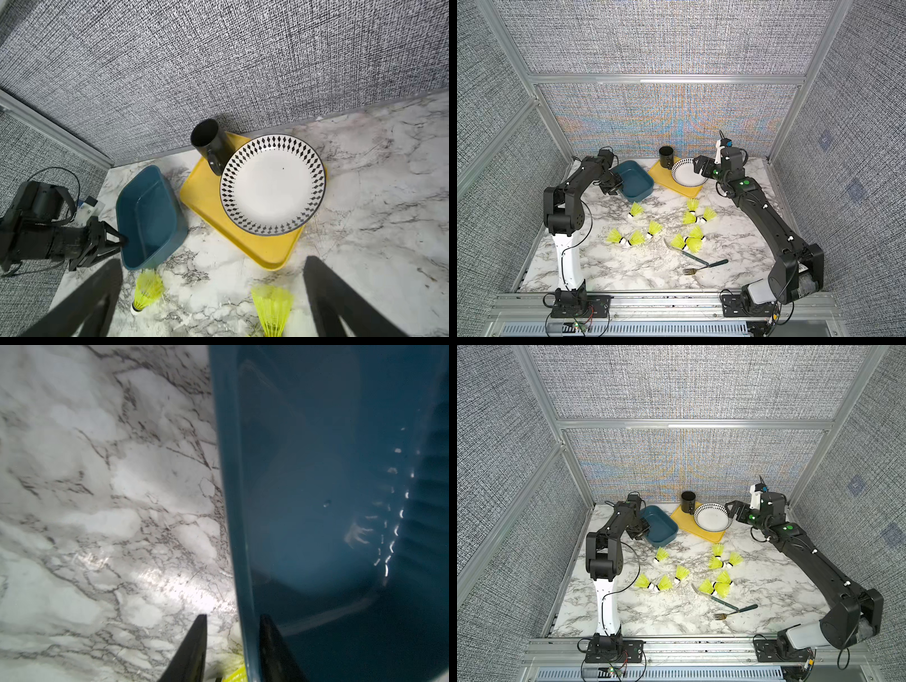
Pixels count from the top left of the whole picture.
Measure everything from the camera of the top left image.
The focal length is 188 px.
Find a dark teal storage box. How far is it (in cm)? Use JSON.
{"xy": [149, 215], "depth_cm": 54.9}
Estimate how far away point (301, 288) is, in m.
0.31
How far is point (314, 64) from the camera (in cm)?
37.0
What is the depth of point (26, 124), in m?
0.64
